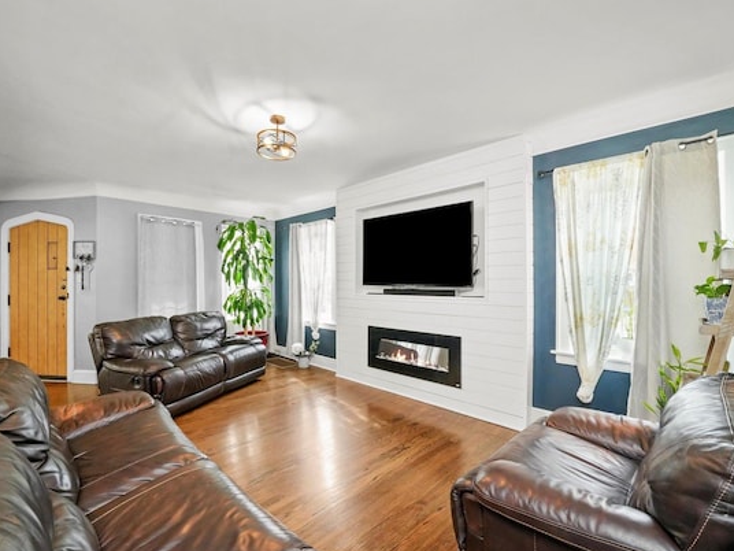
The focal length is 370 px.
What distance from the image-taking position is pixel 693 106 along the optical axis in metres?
2.61

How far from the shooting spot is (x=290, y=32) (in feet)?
6.13

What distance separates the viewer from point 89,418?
74.4 inches

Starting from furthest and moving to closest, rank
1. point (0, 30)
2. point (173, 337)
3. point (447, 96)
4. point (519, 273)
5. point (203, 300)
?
point (203, 300) > point (173, 337) > point (519, 273) > point (447, 96) > point (0, 30)

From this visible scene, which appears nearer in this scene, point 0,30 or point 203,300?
point 0,30

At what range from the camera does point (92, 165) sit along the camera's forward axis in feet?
12.6

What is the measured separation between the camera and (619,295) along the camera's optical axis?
283cm

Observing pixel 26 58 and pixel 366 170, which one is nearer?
pixel 26 58

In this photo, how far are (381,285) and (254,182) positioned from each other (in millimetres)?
2155

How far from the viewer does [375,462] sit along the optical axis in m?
2.56

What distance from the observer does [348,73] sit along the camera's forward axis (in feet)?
7.38

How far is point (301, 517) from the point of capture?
1.95m

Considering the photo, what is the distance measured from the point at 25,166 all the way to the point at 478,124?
184 inches

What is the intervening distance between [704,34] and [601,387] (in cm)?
234

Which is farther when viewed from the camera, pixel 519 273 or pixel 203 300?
pixel 203 300

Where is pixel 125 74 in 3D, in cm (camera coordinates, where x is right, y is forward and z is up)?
(-149, 217, 123)

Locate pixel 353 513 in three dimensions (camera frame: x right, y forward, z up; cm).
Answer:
(-8, 200, -131)

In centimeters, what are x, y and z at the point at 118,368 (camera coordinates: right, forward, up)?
(-233, 327, -86)

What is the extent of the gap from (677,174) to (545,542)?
258cm

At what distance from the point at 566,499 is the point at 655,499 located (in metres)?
0.22

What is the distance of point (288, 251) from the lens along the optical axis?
612 centimetres

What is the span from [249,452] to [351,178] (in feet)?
10.6

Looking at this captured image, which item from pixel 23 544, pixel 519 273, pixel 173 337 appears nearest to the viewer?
pixel 23 544
